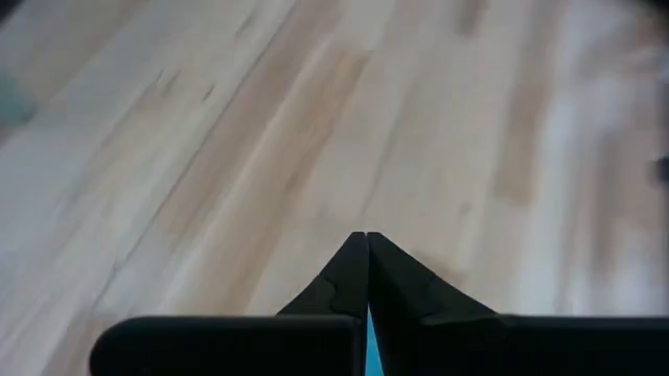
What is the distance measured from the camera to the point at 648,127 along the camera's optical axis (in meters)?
0.365

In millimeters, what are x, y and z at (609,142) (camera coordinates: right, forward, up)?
(280, 342, 50)

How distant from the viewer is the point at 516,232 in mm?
279

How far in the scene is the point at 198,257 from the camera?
215 mm

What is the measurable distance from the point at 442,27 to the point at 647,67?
0.274 metres

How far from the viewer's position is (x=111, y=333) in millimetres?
35

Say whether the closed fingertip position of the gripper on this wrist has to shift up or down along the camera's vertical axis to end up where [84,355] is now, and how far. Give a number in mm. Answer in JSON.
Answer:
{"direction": "down", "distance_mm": 71}

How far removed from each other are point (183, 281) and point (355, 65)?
22.1 cm

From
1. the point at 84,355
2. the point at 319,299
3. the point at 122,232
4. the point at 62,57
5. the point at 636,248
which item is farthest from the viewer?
the point at 636,248

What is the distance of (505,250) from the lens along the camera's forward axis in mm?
270

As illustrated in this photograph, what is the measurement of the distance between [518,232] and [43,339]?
1.079ft

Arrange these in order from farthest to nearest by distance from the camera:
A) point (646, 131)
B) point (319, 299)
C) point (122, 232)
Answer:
1. point (646, 131)
2. point (122, 232)
3. point (319, 299)

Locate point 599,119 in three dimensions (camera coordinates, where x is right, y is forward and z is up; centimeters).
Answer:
(27.6, 35.1, 7.6)

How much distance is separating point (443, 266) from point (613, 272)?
0.532ft

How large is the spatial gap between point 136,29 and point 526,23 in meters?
0.393

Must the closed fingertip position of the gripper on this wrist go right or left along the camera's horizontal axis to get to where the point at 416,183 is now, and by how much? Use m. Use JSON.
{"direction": "right", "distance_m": 0.054}

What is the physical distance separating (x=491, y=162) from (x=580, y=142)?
113 millimetres

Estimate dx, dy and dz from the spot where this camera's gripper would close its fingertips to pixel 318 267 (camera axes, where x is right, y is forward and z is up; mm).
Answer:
(-23, 121, -33)

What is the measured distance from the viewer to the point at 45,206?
204 millimetres

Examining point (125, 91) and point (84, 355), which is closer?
point (84, 355)

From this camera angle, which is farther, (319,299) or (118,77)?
(118,77)

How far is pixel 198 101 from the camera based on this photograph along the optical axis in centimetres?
25.1

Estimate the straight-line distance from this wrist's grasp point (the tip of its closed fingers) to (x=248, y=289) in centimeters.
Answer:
13.3

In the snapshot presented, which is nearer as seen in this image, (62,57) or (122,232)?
(122,232)

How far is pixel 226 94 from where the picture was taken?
10.20 inches

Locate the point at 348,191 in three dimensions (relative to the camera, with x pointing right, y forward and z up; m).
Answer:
(0.009, 0.256, 0.000)

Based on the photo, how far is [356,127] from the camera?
0.277 meters
